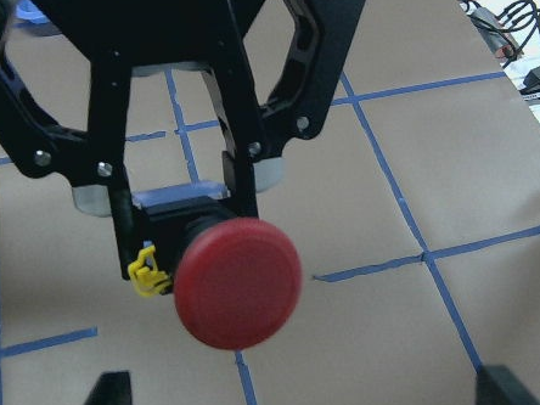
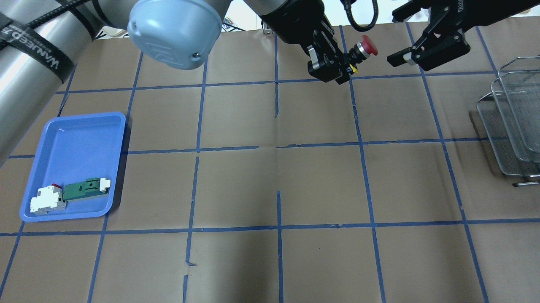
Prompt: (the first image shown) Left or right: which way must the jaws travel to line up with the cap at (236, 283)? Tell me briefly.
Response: Left.

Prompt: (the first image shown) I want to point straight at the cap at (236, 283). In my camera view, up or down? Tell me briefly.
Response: Up, in its own frame.

